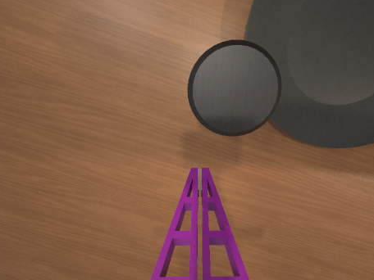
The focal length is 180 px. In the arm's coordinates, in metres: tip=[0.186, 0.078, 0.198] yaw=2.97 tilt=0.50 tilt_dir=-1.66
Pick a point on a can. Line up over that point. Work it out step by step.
Can: at (234, 87)
Going straight down, the gripper lands at: (203, 129)
Offset right in the picture ≈ 0.023 m
Offset up in the picture ≈ 0.059 m
Picture right, in the arm's axes = (cos(yaw), sin(yaw)) = (cos(2.97), sin(2.97)) = (-0.985, 0.171)
Picture up, in the arm's axes = (-sin(yaw), cos(yaw)) = (-0.171, -0.985)
Move = offset right * picture right + offset up * picture up = 0.023 * (-0.985, 0.171) + 0.059 * (-0.171, -0.985) = (-0.033, -0.054) m
Goal = tip + move = (0.186, 0.078) + (-0.033, -0.054) = (0.153, 0.024) m
Distance to move = sqrt((-0.033)^2 + (-0.054)^2) = 0.063 m
Lined up already (within 0.02 m)? 0.063 >= 0.02, so no
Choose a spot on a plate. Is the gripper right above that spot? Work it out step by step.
Plate: at (338, 56)
Going straight down, the gripper lands at: (203, 129)
Offset right in the picture ≈ 0.167 m
Offset up in the picture ≈ 0.097 m
Picture right, in the arm's axes = (cos(yaw), sin(yaw)) = (cos(2.97), sin(2.97)) = (-0.985, 0.171)
Picture up, in the arm's axes = (-sin(yaw), cos(yaw)) = (-0.171, -0.985)
Move = offset right * picture right + offset up * picture up = 0.167 * (-0.985, 0.171) + 0.097 * (-0.171, -0.985) = (-0.181, -0.067) m
Goal = tip + move = (0.186, 0.078) + (-0.181, -0.067) = (0.005, 0.011) m
Distance to move = sqrt((-0.181)^2 + (-0.067)^2) = 0.193 m
Lined up (within 0.02 m)? 0.193 >= 0.02, so no
